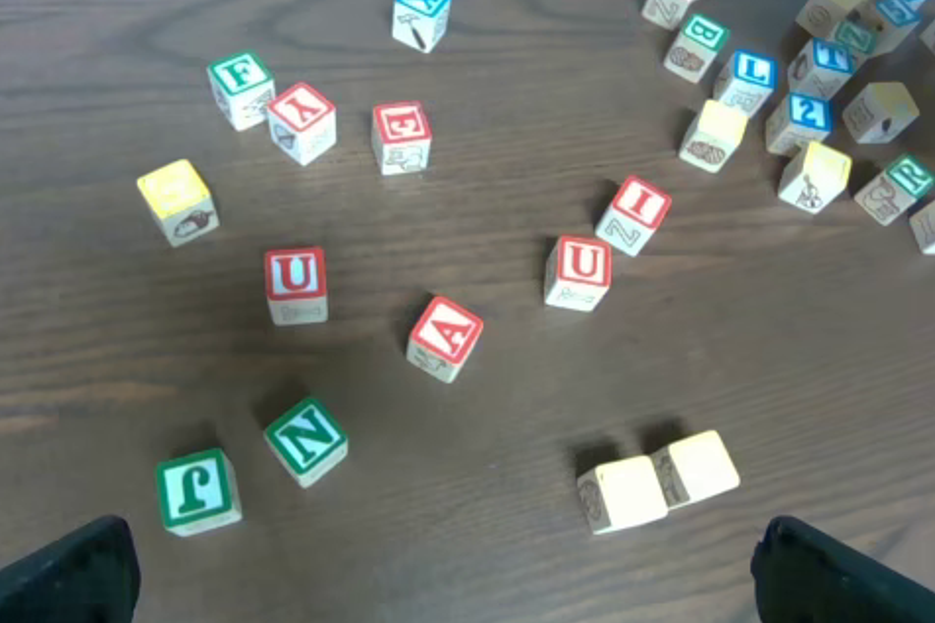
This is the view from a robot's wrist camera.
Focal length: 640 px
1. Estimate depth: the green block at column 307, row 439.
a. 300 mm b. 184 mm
a
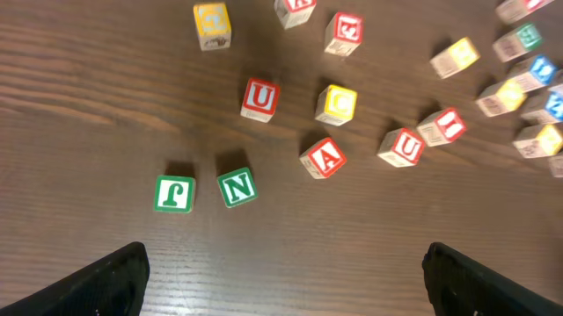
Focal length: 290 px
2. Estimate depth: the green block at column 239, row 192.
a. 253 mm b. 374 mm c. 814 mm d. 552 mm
a
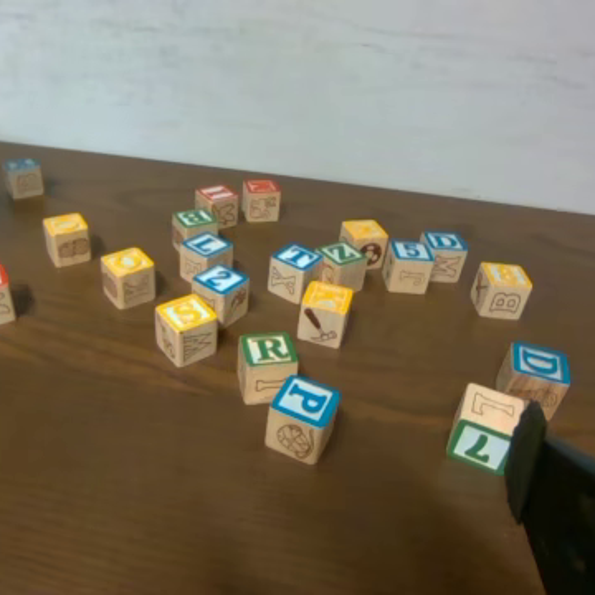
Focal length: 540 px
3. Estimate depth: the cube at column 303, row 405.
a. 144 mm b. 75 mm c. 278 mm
c
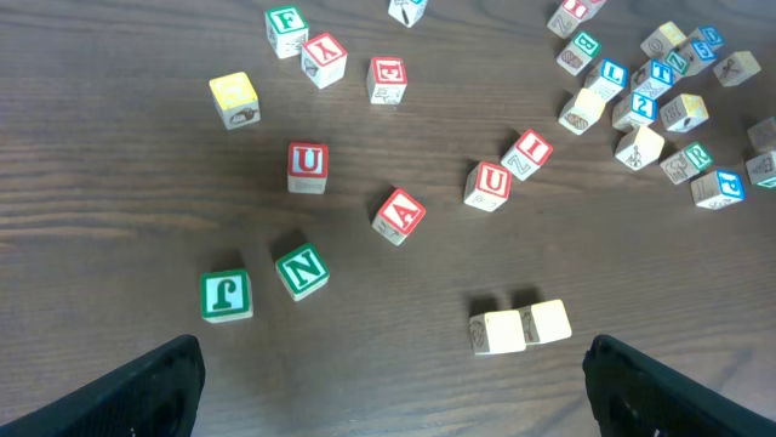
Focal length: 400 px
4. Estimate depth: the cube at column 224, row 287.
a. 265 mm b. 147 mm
a
